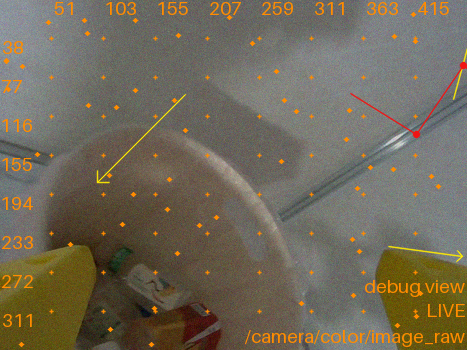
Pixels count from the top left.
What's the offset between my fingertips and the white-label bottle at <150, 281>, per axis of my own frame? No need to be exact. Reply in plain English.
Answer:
The gripper-frame move from the fingertips to the white-label bottle at <150, 281> is 11 centimetres to the left, 23 centimetres down and 18 centimetres forward.
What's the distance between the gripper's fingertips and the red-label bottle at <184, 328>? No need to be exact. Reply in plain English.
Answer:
Straight-line range from the fingertips to the red-label bottle at <184, 328>: 24 centimetres.
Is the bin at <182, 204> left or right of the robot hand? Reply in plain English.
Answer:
To grasp the bin at <182, 204>, the jaws have to slide left.
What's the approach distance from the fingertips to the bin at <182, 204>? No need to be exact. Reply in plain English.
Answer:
The bin at <182, 204> lies ahead of the gripper tips, along the gripper axis, by 25 centimetres.
